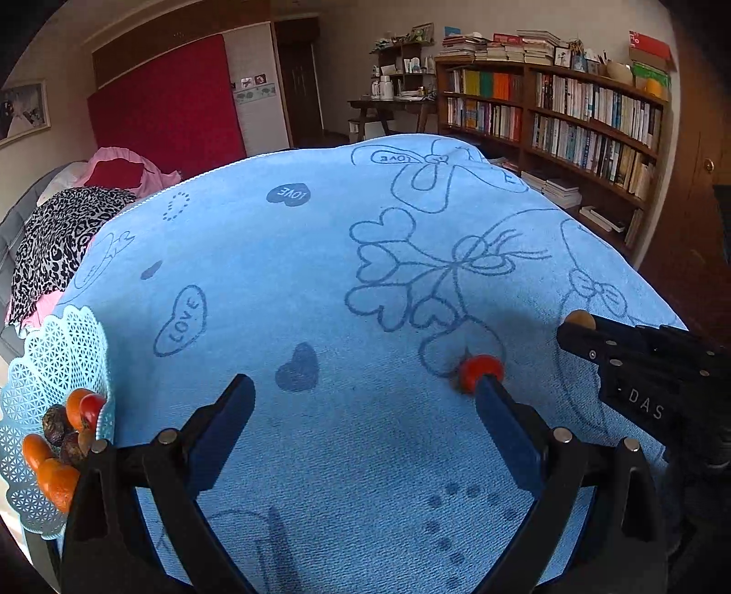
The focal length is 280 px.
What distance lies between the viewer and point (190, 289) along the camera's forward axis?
24.3 centimetres

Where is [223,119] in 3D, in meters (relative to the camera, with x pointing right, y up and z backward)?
(-1.587, 2.046, -2.438)

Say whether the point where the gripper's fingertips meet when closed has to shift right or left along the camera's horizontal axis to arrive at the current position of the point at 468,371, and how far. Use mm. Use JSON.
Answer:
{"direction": "right", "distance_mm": 62}

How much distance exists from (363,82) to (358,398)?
392.4 centimetres

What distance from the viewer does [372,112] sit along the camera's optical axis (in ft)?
8.890

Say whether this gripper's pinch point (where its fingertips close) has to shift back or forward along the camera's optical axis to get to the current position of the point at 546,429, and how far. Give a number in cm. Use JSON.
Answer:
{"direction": "back", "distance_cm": 6.4}

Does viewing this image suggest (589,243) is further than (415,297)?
Yes

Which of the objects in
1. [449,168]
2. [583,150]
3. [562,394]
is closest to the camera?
[562,394]

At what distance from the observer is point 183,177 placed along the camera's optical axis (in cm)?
255.0

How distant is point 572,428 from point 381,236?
9.38 inches

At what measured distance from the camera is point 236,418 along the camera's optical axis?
0.299 feet

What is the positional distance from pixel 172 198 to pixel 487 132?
6.060 feet

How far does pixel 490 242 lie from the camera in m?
0.266

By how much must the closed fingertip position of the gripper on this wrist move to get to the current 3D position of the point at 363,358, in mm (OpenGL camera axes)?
(1, -4, -53)

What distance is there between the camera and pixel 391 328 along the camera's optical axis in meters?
0.200

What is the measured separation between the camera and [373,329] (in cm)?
20.0

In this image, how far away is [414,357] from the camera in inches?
7.13

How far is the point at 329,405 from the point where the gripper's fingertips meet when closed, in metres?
0.047

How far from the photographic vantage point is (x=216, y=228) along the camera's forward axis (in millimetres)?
319

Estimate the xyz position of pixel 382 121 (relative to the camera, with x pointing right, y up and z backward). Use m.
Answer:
(0.221, 2.020, -2.731)

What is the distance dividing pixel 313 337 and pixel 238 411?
10.6cm

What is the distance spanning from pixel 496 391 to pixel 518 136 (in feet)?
5.955

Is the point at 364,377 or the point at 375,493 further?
the point at 364,377

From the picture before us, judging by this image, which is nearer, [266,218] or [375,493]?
[375,493]

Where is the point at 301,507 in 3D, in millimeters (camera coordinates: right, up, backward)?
(-32, -110, -116)

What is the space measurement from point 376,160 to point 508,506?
493 millimetres

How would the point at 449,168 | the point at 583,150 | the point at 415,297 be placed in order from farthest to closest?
the point at 583,150, the point at 449,168, the point at 415,297
